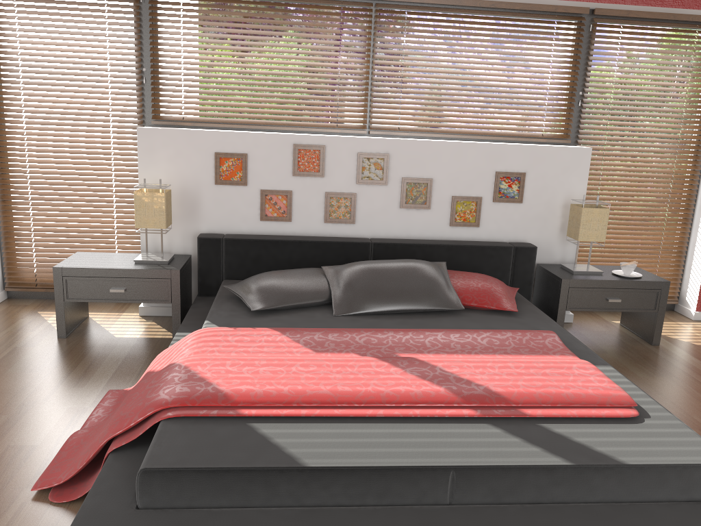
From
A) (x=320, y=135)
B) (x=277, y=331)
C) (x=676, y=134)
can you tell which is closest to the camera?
(x=277, y=331)

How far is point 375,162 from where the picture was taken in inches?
152

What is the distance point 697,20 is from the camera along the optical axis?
4.10 meters

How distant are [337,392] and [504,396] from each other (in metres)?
0.61

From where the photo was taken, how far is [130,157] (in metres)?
4.06

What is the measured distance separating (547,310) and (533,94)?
1.50 meters

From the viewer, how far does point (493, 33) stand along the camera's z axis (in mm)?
4079

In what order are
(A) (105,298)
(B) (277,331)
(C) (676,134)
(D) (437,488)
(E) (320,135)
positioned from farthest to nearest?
1. (C) (676,134)
2. (E) (320,135)
3. (A) (105,298)
4. (B) (277,331)
5. (D) (437,488)

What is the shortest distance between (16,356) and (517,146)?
3195mm

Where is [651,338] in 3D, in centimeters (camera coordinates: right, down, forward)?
(192, 48, 386)

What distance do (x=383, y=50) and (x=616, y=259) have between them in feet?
7.47

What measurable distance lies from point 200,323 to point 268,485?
5.49ft

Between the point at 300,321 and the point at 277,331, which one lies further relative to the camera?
the point at 300,321

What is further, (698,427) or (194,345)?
(698,427)

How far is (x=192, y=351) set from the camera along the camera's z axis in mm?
2547

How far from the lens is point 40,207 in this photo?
13.2ft

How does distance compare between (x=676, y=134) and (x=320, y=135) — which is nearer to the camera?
(x=320, y=135)

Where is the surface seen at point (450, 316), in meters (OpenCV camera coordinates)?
(0.53, 0.28, 3.25)

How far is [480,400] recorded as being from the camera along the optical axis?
218 centimetres

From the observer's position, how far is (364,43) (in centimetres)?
397

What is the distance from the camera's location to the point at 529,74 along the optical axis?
162 inches

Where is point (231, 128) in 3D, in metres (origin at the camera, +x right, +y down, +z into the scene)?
(-0.79, -0.90, 4.04)

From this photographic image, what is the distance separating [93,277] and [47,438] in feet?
3.93
